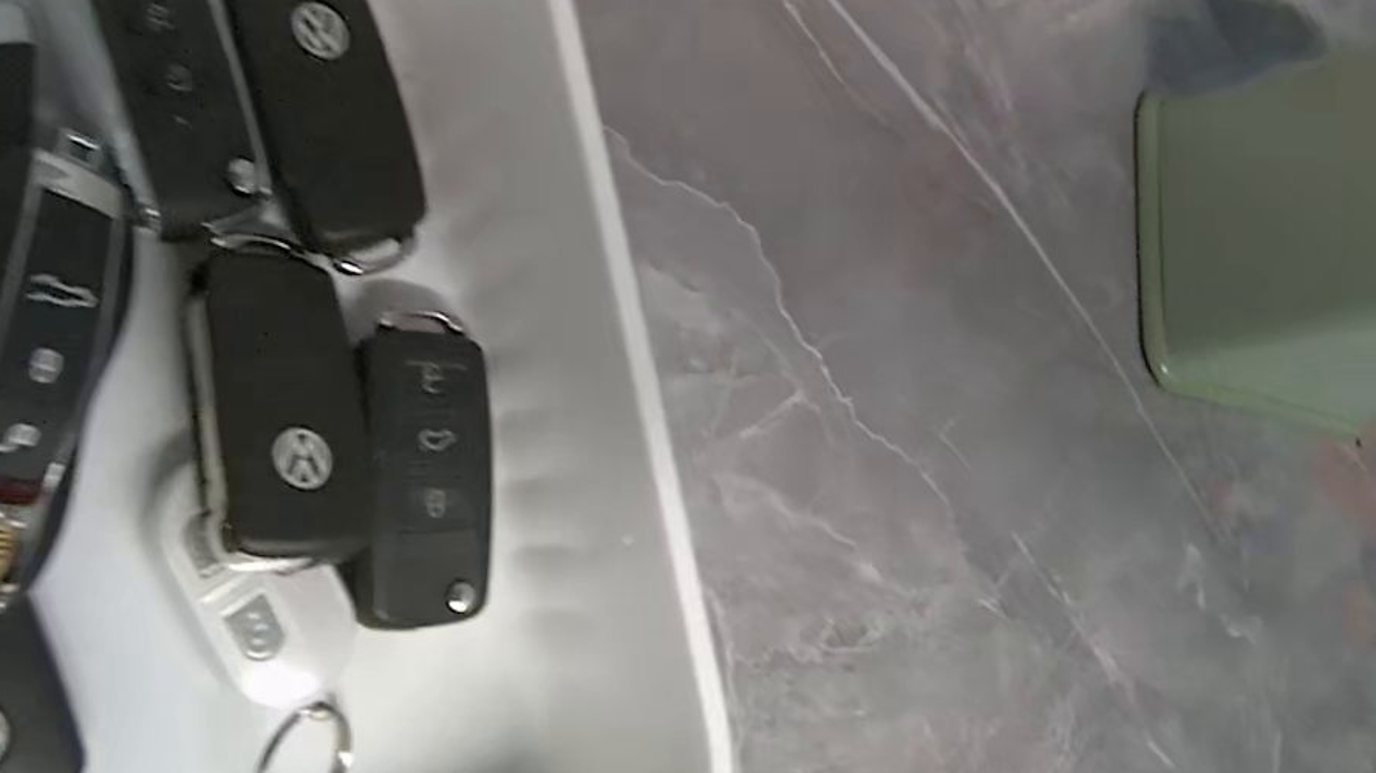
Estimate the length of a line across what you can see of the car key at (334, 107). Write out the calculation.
Physical size ≈ 3.3 cm
Edge pixels: (261, 128), (398, 90)
Size in the image = √((398 - 261)² + (128 - 90)²) = 142 px
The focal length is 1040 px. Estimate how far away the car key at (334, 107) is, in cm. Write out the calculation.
Depth = focal length × physical size / size in the image = 1040 × 3.3 / 142 = 24.2 cm
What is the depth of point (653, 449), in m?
0.216
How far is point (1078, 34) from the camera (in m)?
0.445
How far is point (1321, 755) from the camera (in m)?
0.488
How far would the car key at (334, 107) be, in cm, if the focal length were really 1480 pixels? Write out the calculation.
Depth = focal length × physical size / size in the image = 1480 × 3.3 / 142 = 34.4 cm
